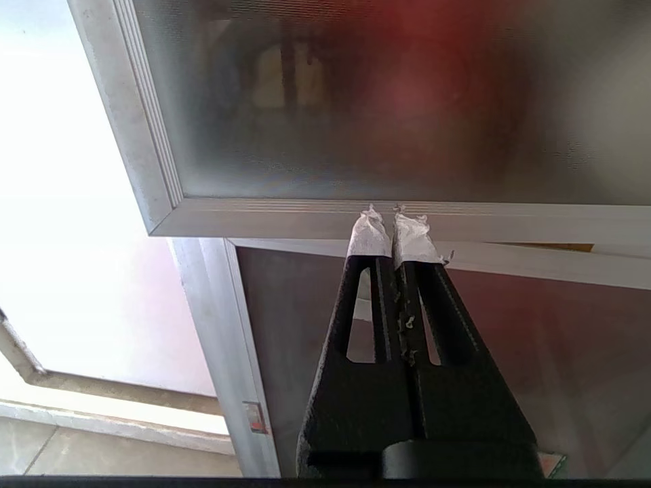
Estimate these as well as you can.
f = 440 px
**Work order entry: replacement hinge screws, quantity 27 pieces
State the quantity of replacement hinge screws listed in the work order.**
The work order lists 27 pieces.

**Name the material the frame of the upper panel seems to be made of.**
Metal, probably aluminium

**Estimate the distance that separates the point at pixel column 254, row 417 and point column 64, row 361.**
0.697 m

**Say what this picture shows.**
A black two-fingered gripper with pale wrapped tips is in front of metal-framed panels, with a bright white area and a tiled floor to the left.

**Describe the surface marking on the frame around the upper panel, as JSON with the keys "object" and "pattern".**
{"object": "panel frame", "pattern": "thin parallel grooves"}

